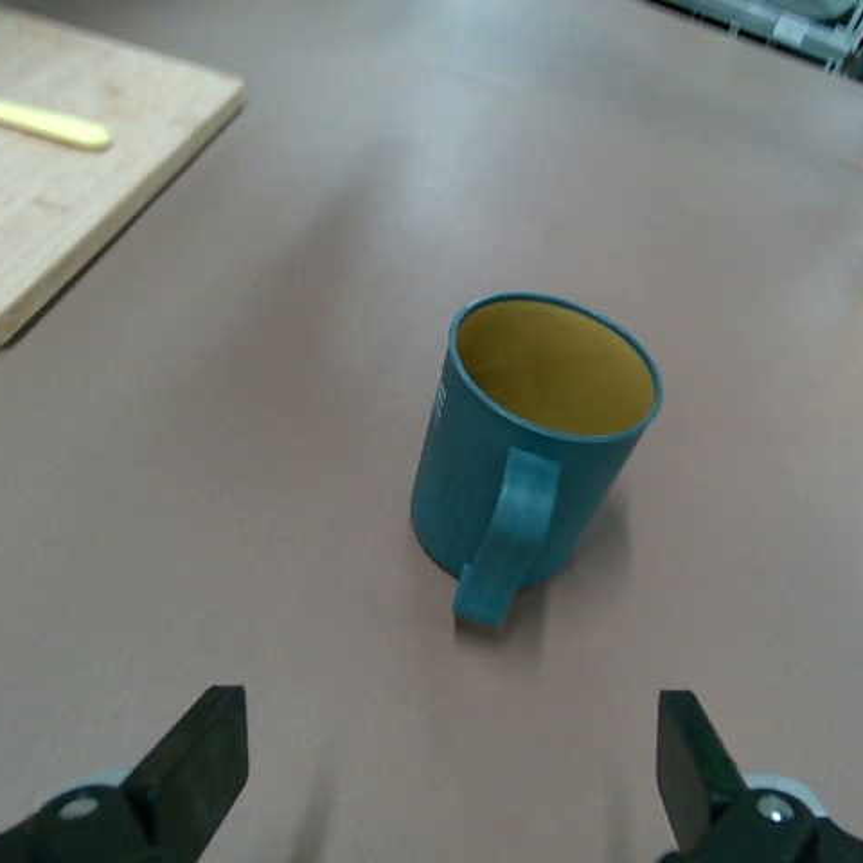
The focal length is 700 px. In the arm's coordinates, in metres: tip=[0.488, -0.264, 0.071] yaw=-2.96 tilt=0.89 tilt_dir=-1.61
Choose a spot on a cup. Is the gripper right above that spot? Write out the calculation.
Cup: at (533, 452)
Where the gripper would land: (405, 804)
Gap right in the image ≈ 0.022 m
Gap up in the image ≈ 0.083 m
Image right, in the arm's axes = (cos(yaw), sin(yaw)) = (cos(-2.96), sin(-2.96)) = (-0.984, -0.181)
Image up, in the arm's axes = (-sin(yaw), cos(yaw)) = (0.181, -0.984)
Move = gap right × image right + gap up × image up = 0.022 × (-0.984, -0.181) + 0.083 × (0.181, -0.984) = (-0.007, -0.086) m
New position = tip + move = (0.488, -0.264) + (-0.007, -0.086) = (0.481, -0.350) m
Distance to move = √((-0.007)² + (-0.086)²) = 0.086 m
Lined up (within 0.02 m)? 0.086 ≥ 0.02, so no
